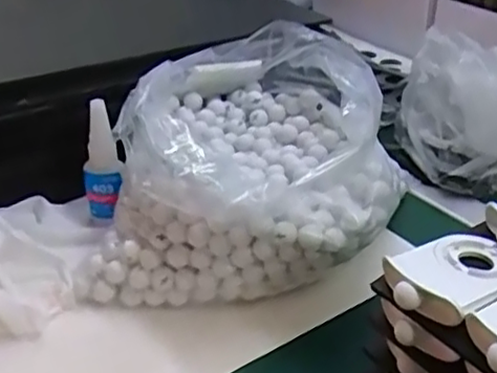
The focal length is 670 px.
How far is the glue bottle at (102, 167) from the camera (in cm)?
54.5
